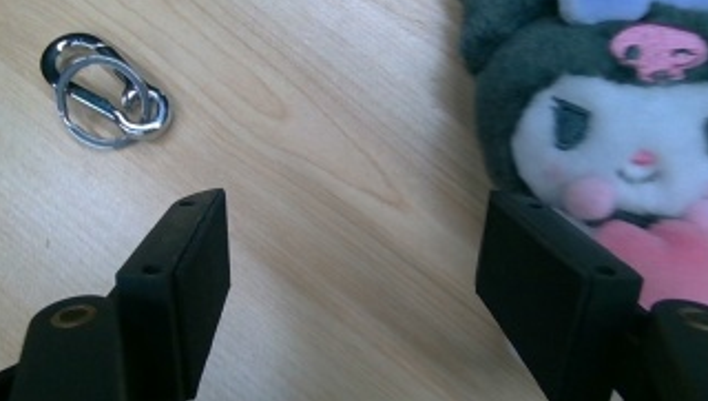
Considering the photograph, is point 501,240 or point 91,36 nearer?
point 501,240

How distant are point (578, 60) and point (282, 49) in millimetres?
90

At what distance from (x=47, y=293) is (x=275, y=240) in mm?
78

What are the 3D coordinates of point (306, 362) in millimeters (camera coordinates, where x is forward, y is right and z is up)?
(151, -15, -51)

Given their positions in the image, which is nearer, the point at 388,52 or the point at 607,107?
the point at 607,107

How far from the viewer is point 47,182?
15.5 centimetres

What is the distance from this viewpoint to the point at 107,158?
15.7 cm

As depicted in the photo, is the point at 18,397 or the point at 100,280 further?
the point at 100,280

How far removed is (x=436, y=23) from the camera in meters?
0.16

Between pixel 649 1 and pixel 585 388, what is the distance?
9.7 cm

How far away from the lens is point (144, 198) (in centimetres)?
15.6

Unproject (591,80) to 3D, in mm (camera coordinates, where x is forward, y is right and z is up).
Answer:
(117, 55, 28)

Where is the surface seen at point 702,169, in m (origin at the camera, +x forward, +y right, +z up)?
(0.113, 0.077, 0.007)

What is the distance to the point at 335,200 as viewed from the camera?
15.7 centimetres

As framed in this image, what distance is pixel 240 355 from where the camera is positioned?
0.15 meters

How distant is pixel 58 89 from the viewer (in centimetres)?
14.6

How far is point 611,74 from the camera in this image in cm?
11.7

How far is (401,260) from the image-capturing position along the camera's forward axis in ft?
0.51

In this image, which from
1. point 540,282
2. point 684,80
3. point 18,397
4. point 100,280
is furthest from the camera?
point 100,280

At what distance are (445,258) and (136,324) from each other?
0.11 metres

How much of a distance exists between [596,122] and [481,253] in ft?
0.14

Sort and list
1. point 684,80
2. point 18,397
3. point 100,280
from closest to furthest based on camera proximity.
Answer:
point 18,397
point 684,80
point 100,280

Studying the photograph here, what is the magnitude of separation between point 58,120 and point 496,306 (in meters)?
0.15
